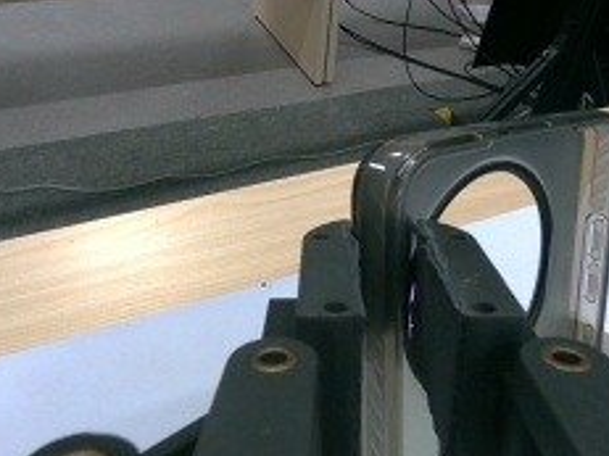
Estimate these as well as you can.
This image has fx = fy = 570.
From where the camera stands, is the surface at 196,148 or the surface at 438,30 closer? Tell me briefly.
Going with the surface at 196,148.

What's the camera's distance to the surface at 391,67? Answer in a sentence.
I'd estimate 187 cm.

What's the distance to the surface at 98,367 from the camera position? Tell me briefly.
Maybe 25 cm.

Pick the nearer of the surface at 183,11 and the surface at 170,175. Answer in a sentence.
The closer one is the surface at 170,175.

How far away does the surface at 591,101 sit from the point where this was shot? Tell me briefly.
Somewhere near 139 cm.

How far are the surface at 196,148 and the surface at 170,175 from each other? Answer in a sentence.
It's about 12 cm.

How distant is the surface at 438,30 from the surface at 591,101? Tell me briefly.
About 80 cm.

